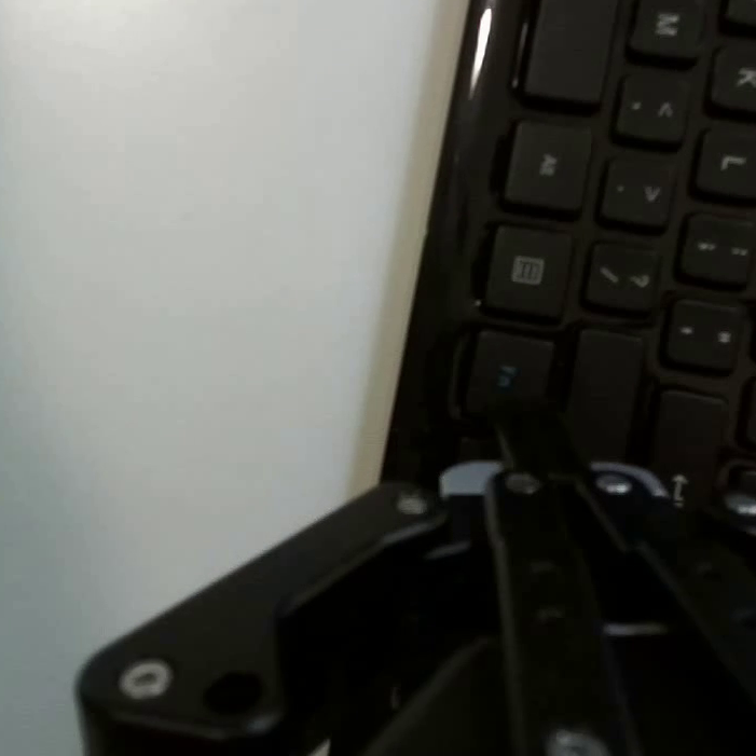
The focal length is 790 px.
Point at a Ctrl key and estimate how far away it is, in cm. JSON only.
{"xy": [512, 358], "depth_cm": 17.4}
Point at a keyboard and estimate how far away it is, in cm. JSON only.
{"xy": [738, 261], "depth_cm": 17.1}
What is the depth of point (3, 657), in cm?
18.6
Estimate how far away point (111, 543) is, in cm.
18.7
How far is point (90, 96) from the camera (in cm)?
19.1
